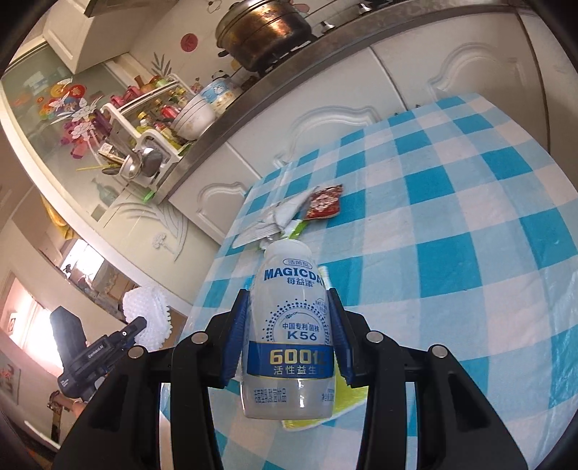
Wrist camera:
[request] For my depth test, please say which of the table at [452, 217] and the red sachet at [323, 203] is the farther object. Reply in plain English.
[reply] The red sachet is deeper.
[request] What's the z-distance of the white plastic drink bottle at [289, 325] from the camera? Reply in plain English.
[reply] It's 87 millimeters away.
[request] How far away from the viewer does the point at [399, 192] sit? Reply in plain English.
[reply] 241 millimeters or so.
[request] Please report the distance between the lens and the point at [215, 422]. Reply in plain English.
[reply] Somewhere near 182 millimeters.
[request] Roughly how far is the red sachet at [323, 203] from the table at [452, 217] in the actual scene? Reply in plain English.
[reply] Close to 165 millimeters.
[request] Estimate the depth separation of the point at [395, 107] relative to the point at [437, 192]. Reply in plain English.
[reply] The point at [395, 107] is 156 millimeters farther back.
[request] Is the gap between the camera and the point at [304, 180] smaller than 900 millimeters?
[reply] Yes.
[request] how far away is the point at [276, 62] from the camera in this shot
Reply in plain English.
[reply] Approximately 503 millimeters.
